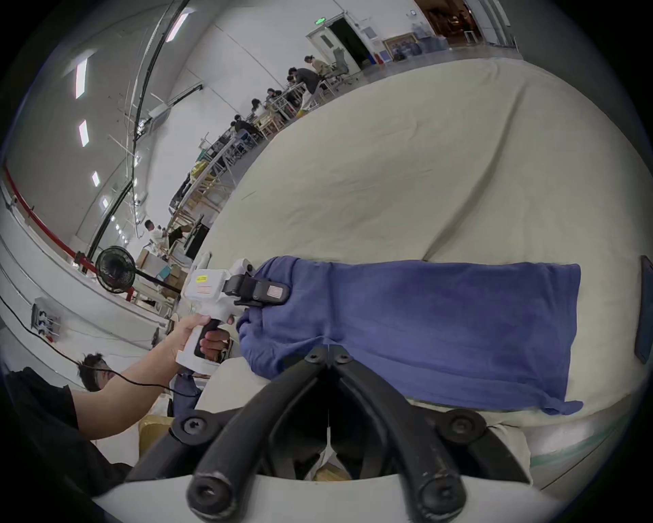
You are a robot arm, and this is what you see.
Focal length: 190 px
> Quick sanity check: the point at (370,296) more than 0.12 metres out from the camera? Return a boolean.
true
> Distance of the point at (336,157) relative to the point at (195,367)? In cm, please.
My estimate is 61 centimetres.
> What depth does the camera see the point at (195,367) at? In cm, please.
24 centimetres from the camera.
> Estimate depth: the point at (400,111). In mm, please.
Looks like 474 millimetres.
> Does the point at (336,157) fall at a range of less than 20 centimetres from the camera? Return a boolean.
false
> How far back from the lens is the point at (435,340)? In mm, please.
Looks like 186 millimetres.
